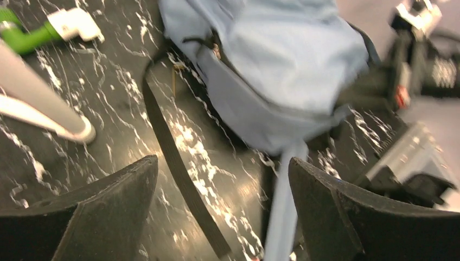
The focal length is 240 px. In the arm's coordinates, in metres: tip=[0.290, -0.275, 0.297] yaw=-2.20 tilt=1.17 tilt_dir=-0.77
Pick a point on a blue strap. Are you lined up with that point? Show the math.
Blue strap: at (282, 206)
Spot straight below the gripper: (172, 183)
Error right in the image ≈ 0.215 m
Error up in the image ≈ -0.040 m
Image right, in the arm's axes = (cos(yaw), sin(yaw)) = (cos(-2.20), sin(-2.20)) = (-0.589, -0.808)
Image up, in the arm's axes = (-sin(yaw), cos(yaw)) = (0.808, -0.589)
Move = error right × image right + error up × image up = 0.215 × (-0.589, -0.808) + (-0.040) × (0.808, -0.589) = (-0.159, -0.150) m
Target = tip + move = (0.290, -0.275) + (-0.159, -0.150) = (0.131, -0.425) m
Length of the move = √((-0.159)² + (-0.150)²) = 0.219 m
Lined up (within 0.02 m)? 0.219 ≥ 0.02, so no
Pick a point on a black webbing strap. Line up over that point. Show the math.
Black webbing strap: at (179, 169)
Spot straight below the gripper: (172, 183)
Error right in the image ≈ 0.011 m
Error up in the image ≈ 0.024 m
Image right, in the arm's axes = (cos(yaw), sin(yaw)) = (cos(-2.20), sin(-2.20)) = (-0.589, -0.808)
Image up, in the arm's axes = (-sin(yaw), cos(yaw)) = (0.808, -0.589)
Move = error right × image right + error up × image up = 0.011 × (-0.589, -0.808) + 0.024 × (0.808, -0.589) = (0.013, -0.023) m
Target = tip + move = (0.290, -0.275) + (0.013, -0.023) = (0.303, -0.298) m
Length of the move = √(0.013² + (-0.023)²) = 0.026 m
Lined up to begin with (within 0.02 m)? 0.026 ≥ 0.02, so no
